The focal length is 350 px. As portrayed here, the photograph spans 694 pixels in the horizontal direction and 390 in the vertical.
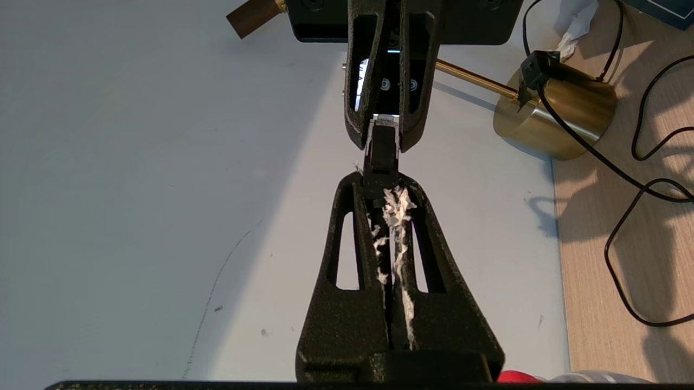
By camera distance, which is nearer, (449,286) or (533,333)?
(449,286)

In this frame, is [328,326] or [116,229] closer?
[328,326]

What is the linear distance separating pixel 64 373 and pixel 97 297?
59 millimetres

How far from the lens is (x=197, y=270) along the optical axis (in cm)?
32.4

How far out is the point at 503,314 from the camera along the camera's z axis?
382mm

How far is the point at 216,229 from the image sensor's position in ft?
1.14

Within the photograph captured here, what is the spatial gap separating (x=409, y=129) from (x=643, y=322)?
33.7 centimetres

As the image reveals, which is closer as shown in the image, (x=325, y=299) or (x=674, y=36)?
(x=325, y=299)

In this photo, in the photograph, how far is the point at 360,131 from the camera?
4.97 inches

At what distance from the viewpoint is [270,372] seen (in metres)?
0.30

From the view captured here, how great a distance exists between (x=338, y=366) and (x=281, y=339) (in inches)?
10.72

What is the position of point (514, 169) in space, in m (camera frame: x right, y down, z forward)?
(0.231, -0.043, 0.485)

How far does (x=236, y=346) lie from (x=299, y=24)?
260mm

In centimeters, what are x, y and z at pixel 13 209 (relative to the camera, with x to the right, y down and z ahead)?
(-30.6, 0.8, 31.8)

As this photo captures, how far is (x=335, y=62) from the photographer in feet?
1.62

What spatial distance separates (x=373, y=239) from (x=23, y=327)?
0.34 m

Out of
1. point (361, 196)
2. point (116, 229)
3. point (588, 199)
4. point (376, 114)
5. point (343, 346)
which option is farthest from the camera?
point (588, 199)

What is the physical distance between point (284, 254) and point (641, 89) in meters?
0.44

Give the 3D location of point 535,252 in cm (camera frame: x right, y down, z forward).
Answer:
(23.2, 6.4, 43.0)

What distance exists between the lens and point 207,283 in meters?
0.32

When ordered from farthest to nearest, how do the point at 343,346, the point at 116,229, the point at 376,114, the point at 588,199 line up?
1. the point at 588,199
2. the point at 116,229
3. the point at 376,114
4. the point at 343,346

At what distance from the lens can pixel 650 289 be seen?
32.0cm

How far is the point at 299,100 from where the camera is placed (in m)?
0.45
